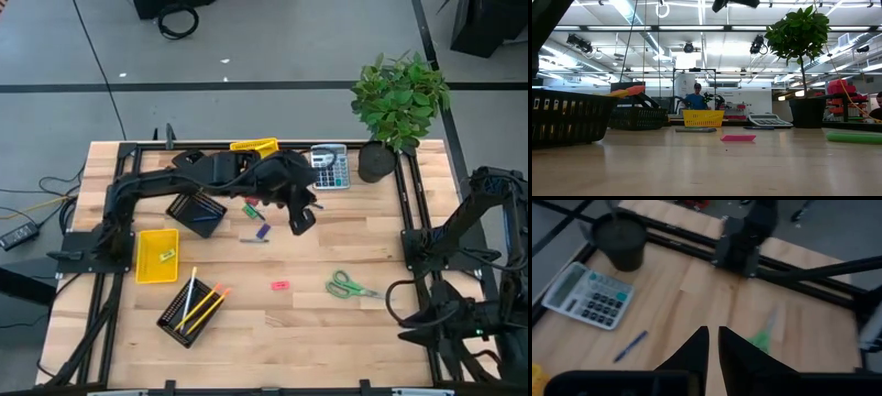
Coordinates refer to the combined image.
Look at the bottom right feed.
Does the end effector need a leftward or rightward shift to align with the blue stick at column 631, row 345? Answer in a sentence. Horizontally, the blue stick at column 631, row 345 is offset from the gripper to the left.
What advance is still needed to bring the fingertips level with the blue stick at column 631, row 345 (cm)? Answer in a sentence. The axial distance from the jaws to the blue stick at column 631, row 345 is 24.0 cm.
